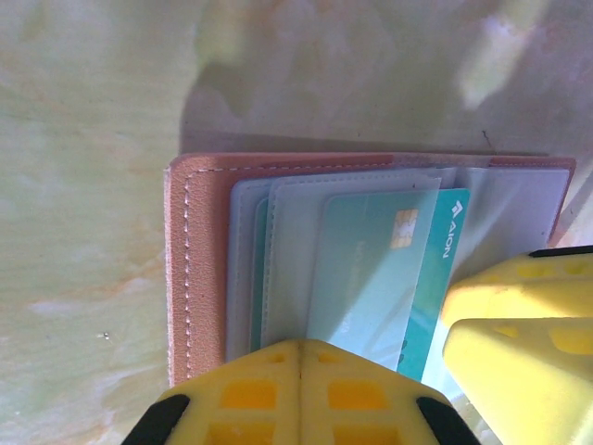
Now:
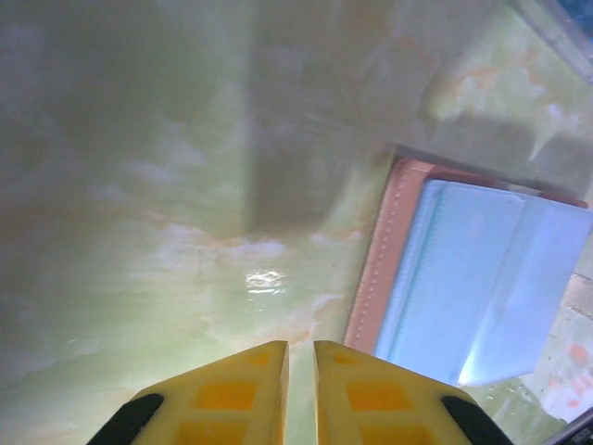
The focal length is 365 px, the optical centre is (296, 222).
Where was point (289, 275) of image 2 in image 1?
[15, 369]
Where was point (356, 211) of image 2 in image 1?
[119, 252]
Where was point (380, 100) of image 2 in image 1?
[90, 67]
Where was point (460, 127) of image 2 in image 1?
[303, 82]
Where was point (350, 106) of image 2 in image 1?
[16, 88]
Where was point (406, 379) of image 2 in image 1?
on the gripper
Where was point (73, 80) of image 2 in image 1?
out of view
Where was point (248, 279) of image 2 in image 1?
out of view
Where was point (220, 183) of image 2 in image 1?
out of view
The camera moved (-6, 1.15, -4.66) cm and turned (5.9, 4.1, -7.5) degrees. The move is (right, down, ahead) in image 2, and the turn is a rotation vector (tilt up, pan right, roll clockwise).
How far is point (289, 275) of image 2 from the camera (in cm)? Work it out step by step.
In image 1: (15, 369)
Lens distortion: small
Corrected for the turn = (15, 369) rotated by (-5.9, -4.1, 7.5) degrees = (-65, 381)
Disparity in x = -65 - 289 = -354 px
Pixels from centre = -65 - 296 = -361 px
Depth = (focal length × move right - pixels from centre × move ahead) / disparity = (365 × (-6) - (-361) × (-4.66)) / (-354) = (-2190 - 1682.26) / (-354) = -3872.26 / (-354) = 10.9 cm
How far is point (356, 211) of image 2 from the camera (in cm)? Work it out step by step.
In image 1: (119, 252)
Lens distortion: small
Corrected for the turn = (119, 252) rotated by (-5.9, -4.1, 7.5) degrees = (78, 266)
Disparity in x = 78 - 356 = -278 px
Pixels from centre = 78 - 296 = -218 px
Depth = (focal length × move right - pixels from centre × move ahead) / disparity = (365 × (-6) - (-218) × (-4.66)) / (-278) = (-2190 - 1015.88) / (-278) = -3205.88 / (-278) = 11.5 cm
